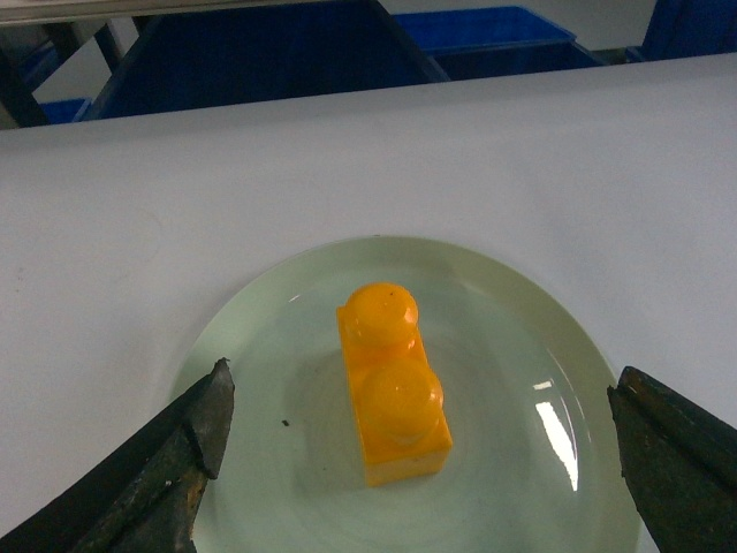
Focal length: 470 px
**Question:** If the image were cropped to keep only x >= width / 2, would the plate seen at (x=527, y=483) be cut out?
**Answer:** no

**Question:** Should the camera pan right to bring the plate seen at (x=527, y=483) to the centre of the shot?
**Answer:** yes

